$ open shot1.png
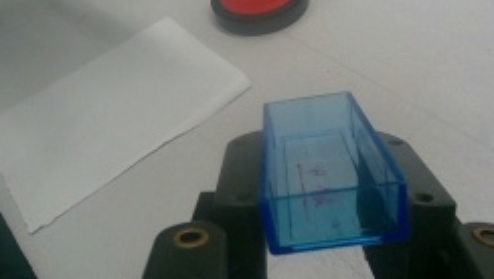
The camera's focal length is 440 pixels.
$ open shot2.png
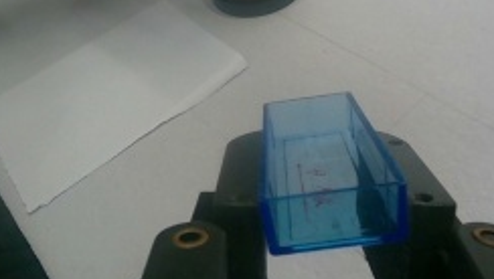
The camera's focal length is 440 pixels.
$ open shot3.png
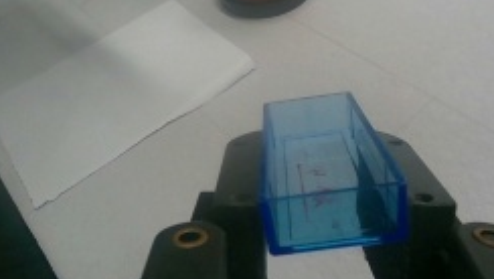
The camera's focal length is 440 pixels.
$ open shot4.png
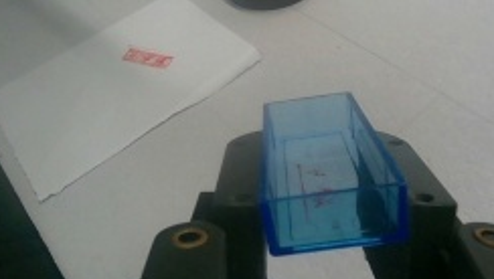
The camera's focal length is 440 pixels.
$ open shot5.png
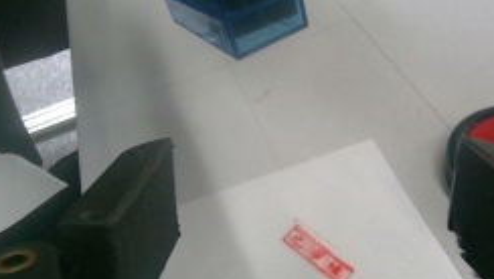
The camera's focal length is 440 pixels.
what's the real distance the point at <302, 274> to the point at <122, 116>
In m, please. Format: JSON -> {"value_m": 0.16}
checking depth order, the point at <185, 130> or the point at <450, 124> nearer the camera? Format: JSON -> {"value": "point at <450, 124>"}
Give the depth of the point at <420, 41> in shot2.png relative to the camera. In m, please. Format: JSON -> {"value_m": 0.25}
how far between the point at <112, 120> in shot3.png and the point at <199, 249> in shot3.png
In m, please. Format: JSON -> {"value_m": 0.21}
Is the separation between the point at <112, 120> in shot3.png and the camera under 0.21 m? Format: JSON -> {"value": false}
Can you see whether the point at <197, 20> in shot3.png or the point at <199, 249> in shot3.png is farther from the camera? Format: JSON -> {"value": "point at <197, 20> in shot3.png"}
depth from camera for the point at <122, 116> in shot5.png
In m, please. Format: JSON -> {"value_m": 0.29}
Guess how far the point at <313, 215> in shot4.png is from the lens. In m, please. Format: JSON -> {"value_m": 0.08}
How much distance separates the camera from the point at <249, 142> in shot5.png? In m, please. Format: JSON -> {"value_m": 0.25}
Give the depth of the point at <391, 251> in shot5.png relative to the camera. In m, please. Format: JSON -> {"value_m": 0.19}
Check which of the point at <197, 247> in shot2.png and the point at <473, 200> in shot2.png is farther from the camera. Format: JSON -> {"value": "point at <473, 200> in shot2.png"}
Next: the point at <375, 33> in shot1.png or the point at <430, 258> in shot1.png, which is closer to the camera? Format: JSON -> {"value": "point at <430, 258> in shot1.png"}
